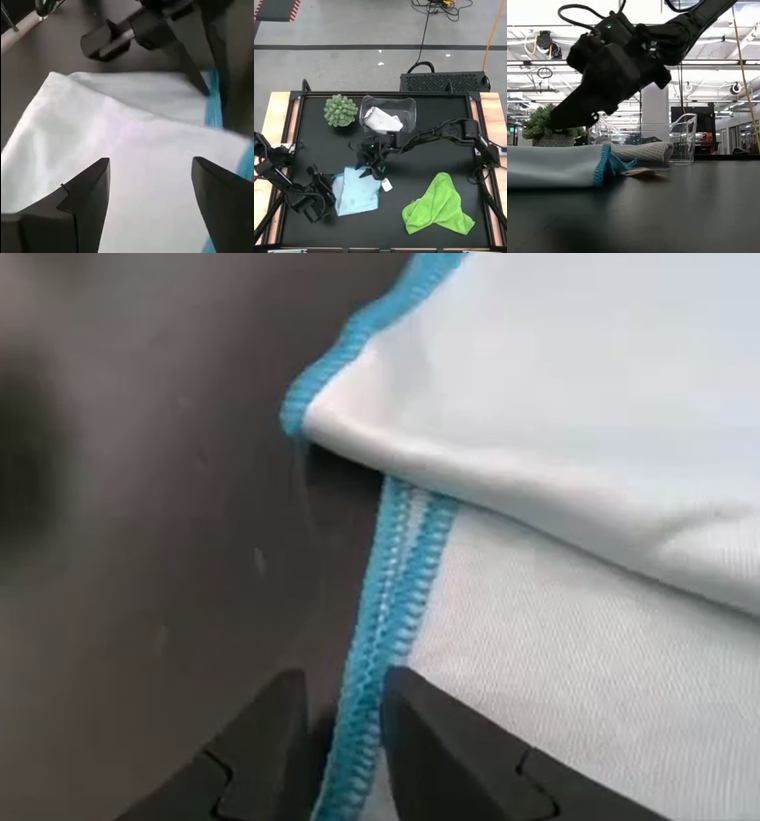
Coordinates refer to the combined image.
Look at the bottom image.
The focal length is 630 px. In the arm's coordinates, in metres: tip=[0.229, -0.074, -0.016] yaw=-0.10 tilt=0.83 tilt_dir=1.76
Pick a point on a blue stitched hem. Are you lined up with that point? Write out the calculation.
Blue stitched hem: at (349, 790)
Spot straight below the gripper: (349, 702)
Gap right in the image ≈ -0.001 m
Gap up in the image ≈ -0.014 m
Image right, in the arm's axes = (cos(yaw), sin(yaw)) = (cos(-0.10), sin(-0.10)) = (0.995, -0.100)
Image up, in the arm's axes = (-sin(yaw), cos(yaw)) = (0.100, 0.995)
Move = gap right × image right + gap up × image up = -0.001 × (0.995, -0.100) + (-0.014) × (0.100, 0.995) = (-0.002, -0.014) m
New position = tip + move = (0.229, -0.074) + (-0.002, -0.014) = (0.227, -0.088) m
Distance to move = √((-0.002)² + (-0.014)²) = 0.014 m
Lined up (within 0.02 m)? 0.014 < 0.02, so yes
